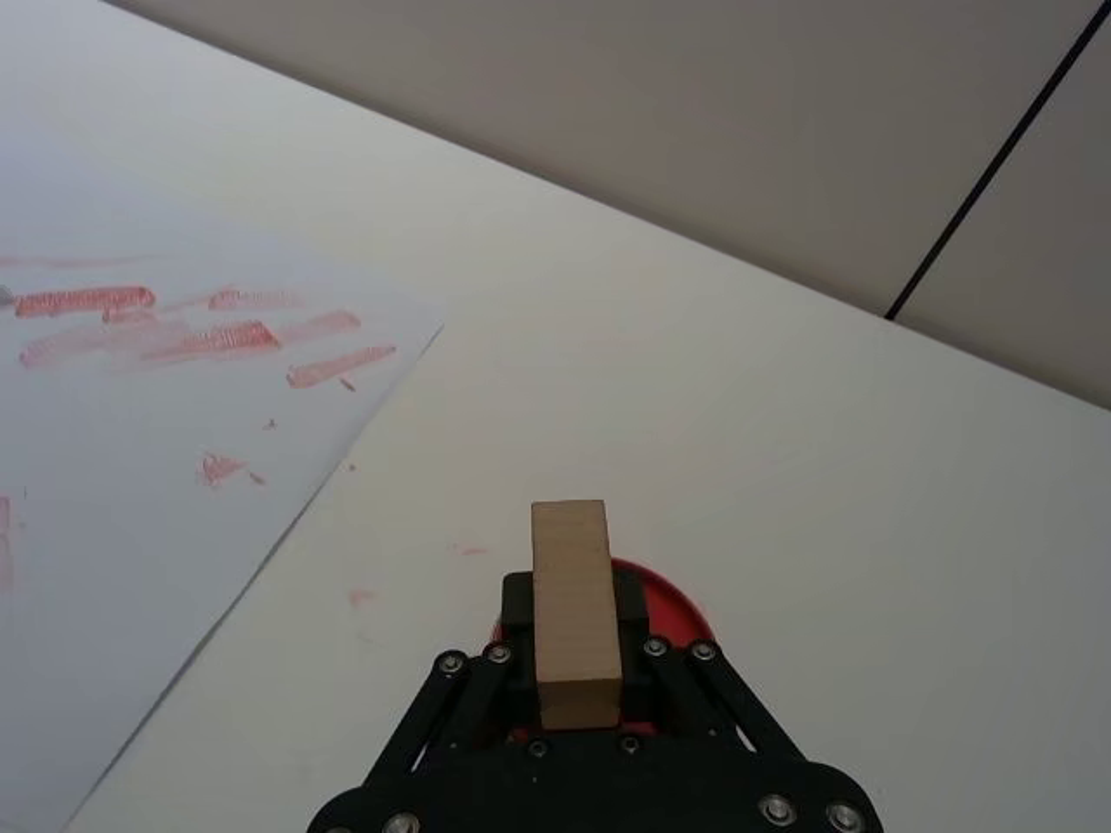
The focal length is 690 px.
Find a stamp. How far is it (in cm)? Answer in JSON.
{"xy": [573, 563], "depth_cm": 15.2}
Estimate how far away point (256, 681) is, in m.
0.184
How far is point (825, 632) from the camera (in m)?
0.234
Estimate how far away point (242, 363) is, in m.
0.246
